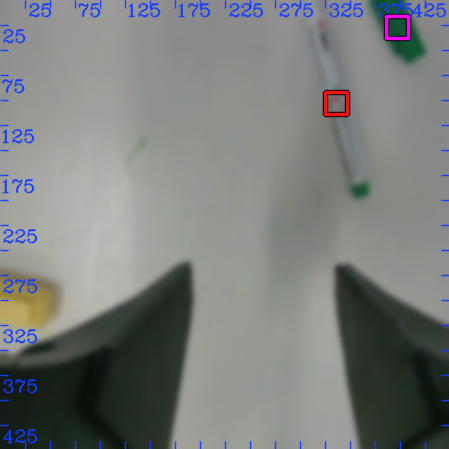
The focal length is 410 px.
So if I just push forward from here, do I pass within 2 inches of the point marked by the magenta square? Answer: no
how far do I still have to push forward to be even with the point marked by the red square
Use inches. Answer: 4.0 inches ahead.
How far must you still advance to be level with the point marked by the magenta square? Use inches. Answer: I'd say 4.8 inches.
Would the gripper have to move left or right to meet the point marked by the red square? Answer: Right, that's it.
